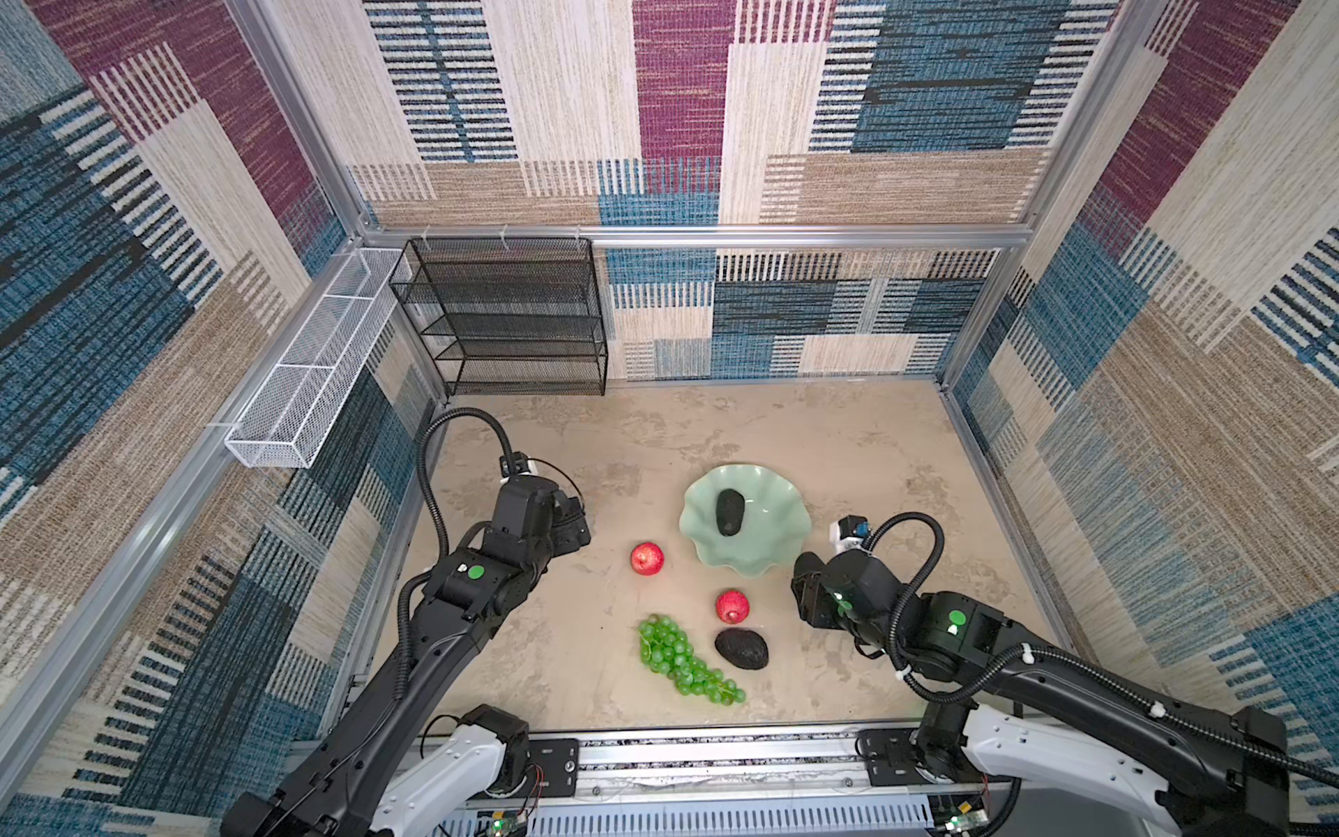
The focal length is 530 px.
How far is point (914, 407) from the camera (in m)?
1.189
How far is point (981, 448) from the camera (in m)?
1.155
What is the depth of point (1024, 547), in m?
1.016
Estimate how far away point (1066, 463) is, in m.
0.905
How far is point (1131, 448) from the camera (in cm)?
77.1
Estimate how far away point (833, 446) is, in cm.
111.9
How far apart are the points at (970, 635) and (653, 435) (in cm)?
73.5
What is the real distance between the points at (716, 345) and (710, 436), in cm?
21.6
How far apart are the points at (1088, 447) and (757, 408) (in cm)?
59.4
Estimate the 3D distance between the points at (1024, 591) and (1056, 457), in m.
0.241
